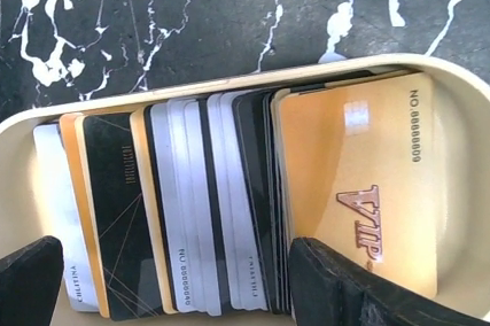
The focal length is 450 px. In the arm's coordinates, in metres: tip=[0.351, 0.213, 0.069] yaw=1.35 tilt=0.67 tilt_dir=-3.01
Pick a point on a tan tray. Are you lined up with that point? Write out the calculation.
Tan tray: at (477, 134)
Where the gripper would land if lowered straight down: (188, 227)
Error right in the picture: about 0.096 m
Error up in the picture: about 0.036 m
Picture right, in the arm's axes = (cos(yaw), sin(yaw)) = (cos(1.35), sin(1.35)) = (0.219, 0.976)
Picture up, in the arm's axes = (-sin(yaw), cos(yaw)) = (-0.976, 0.219)
Move = error right * picture right + error up * picture up = 0.096 * (0.219, 0.976) + 0.036 * (-0.976, 0.219) = (-0.014, 0.102) m
New position = tip + move = (0.351, 0.213) + (-0.014, 0.102) = (0.337, 0.315) m
Distance to move = sqrt((-0.014)^2 + 0.102^2) = 0.103 m
Lined up (within 0.02 m)? 0.103 >= 0.02, so no
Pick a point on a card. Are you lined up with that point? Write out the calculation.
Card: at (357, 140)
Where the gripper would land if lowered straight down: (188, 227)
Error right in the picture: about 0.056 m
Error up in the picture: about 0.035 m
Picture right, in the arm's axes = (cos(yaw), sin(yaw)) = (cos(1.35), sin(1.35)) = (0.219, 0.976)
Picture up, in the arm's axes = (-sin(yaw), cos(yaw)) = (-0.976, 0.219)
Move = error right * picture right + error up * picture up = 0.056 * (0.219, 0.976) + 0.035 * (-0.976, 0.219) = (-0.022, 0.062) m
New position = tip + move = (0.351, 0.213) + (-0.022, 0.062) = (0.329, 0.275) m
Distance to move = sqrt((-0.022)^2 + 0.062^2) = 0.066 m
Lined up (within 0.02 m)? 0.066 >= 0.02, so no
